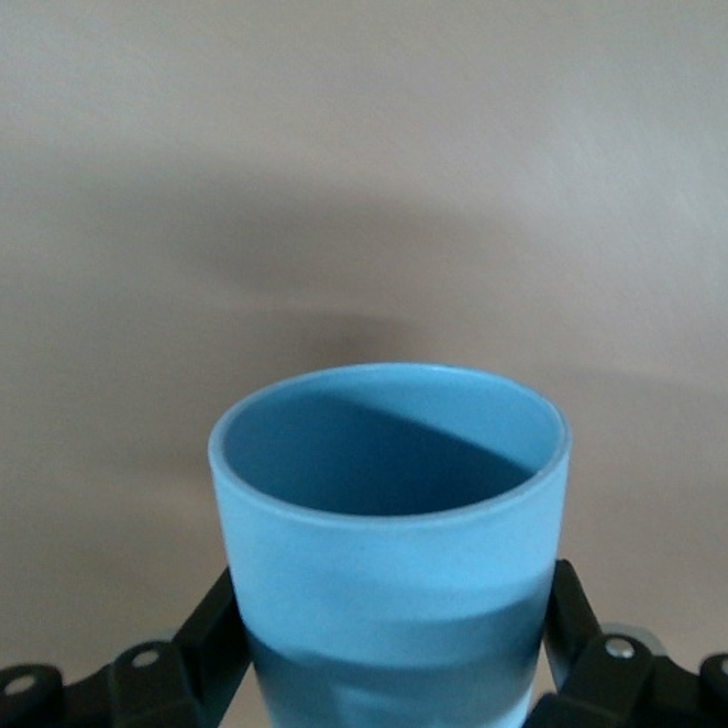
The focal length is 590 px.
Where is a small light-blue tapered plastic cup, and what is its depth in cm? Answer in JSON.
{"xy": [390, 493], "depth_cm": 17.0}
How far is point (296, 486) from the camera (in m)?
0.155
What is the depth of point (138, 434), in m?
0.251
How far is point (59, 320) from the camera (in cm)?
23.8
